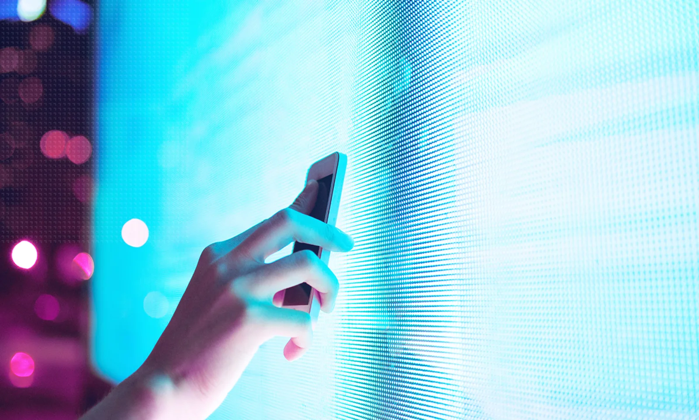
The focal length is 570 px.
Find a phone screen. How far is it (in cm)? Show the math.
Pixel: (321, 215)
Edge pixels: (294, 304), (328, 176)
Size in the image = √((328 − 294)² + (304 − 176)²) = 132 px
Actual size ≈ 9.7 cm
Distance from the camera = focal length × actual size / size in the image = 570 × 9.7 / 132 = 41.9 cm
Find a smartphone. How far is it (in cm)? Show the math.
Pixel: (325, 213)
Edge pixels: (301, 310), (335, 152)
Size in the image = √((335 − 301)² + (310 − 152)²) = 162 px
Actual size ≈ 11.7 cm
Distance from the camera = focal length × actual size / size in the image = 570 × 11.7 / 162 = 41.2 cm
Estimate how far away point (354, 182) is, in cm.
48.1
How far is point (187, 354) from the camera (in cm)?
37.4
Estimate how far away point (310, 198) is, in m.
0.423
